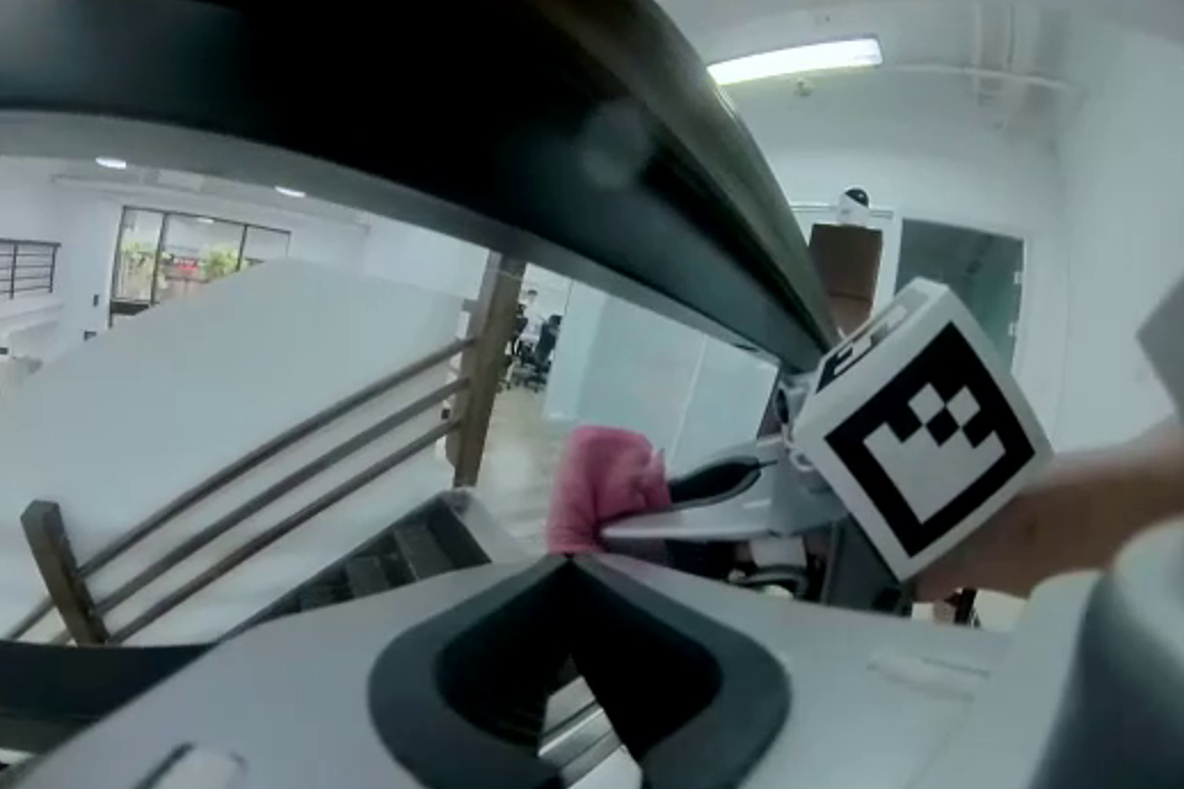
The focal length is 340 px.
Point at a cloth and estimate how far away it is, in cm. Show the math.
Location: (602, 485)
Opposite edges: (554, 490), (668, 490)
Size in pixels = 668 - 554 = 114 px
Actual size ≈ 5.9 cm
Distance from the camera = focal length · actual size / size in pixels = 340 · 5.9 / 114 = 17.6 cm
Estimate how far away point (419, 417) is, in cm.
144.3
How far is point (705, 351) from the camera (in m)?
2.56
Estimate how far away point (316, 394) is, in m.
1.14
